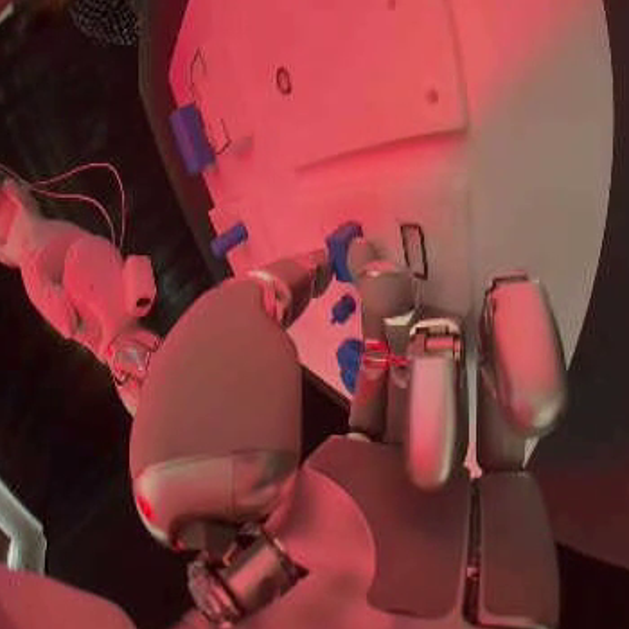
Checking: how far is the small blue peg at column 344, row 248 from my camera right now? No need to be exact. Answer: 122 millimetres
